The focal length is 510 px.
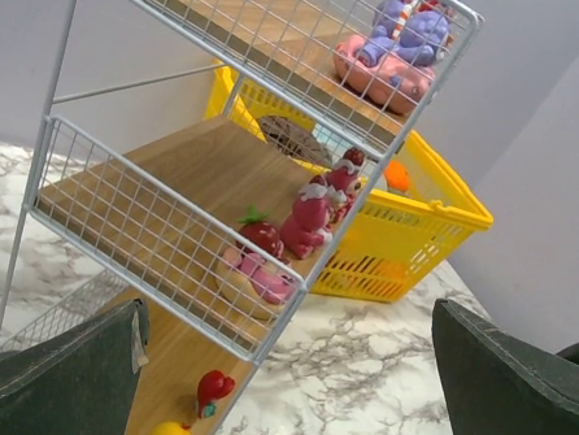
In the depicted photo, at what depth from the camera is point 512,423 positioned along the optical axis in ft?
0.291

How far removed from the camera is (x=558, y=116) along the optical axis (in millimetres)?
1104

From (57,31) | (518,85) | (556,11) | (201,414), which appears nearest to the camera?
(201,414)

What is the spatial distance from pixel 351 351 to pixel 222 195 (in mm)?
417

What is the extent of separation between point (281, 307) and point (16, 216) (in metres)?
0.485

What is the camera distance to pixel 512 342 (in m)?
0.104

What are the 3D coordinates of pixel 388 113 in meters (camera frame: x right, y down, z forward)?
(0.056, -0.058, 0.287)

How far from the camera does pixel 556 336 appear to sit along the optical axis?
1.010 metres

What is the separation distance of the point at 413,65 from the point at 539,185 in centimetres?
96.6

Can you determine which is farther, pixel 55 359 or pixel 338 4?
pixel 338 4

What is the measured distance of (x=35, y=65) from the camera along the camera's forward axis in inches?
29.58

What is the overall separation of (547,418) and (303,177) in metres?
0.506

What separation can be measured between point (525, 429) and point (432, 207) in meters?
0.691

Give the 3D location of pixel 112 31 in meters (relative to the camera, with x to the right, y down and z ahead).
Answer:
(-0.256, -0.268, 0.760)

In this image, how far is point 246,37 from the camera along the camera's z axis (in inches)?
10.74

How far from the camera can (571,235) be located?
102.9cm

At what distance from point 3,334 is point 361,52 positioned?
0.477 meters

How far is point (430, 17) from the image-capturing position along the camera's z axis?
0.928 feet

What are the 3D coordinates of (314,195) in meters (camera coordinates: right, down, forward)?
(0.021, -0.018, 0.424)

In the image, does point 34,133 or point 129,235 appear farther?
point 34,133

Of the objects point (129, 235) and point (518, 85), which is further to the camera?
point (518, 85)

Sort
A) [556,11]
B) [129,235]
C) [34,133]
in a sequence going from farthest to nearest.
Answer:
[556,11], [34,133], [129,235]

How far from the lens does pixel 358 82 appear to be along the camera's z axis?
286mm
